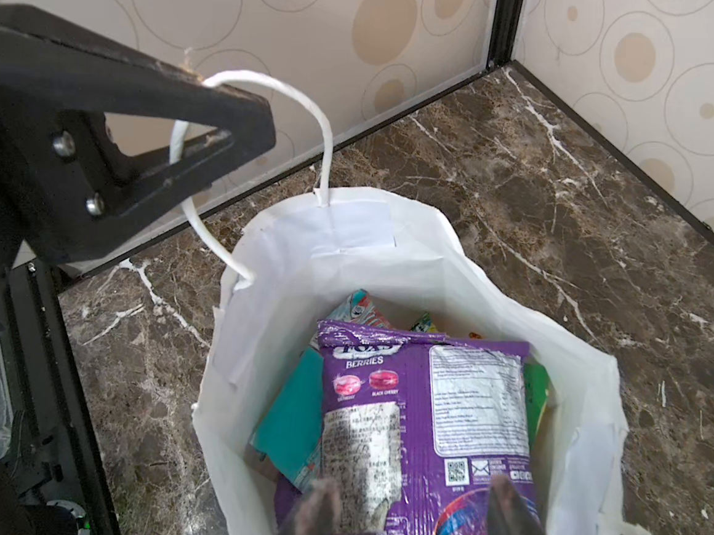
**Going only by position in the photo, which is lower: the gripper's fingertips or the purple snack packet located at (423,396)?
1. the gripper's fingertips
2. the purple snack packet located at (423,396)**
1. the gripper's fingertips

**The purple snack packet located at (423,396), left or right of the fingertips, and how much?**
Right: 1.1 centimeters.

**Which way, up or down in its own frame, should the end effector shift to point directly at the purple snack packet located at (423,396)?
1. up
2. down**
2. down

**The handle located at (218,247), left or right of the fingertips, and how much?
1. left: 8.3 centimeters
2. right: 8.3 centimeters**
1. left: 8.3 centimeters

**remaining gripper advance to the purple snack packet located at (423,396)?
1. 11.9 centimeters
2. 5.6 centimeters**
1. 11.9 centimeters

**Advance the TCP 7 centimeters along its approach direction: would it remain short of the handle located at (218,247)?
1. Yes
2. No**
1. Yes

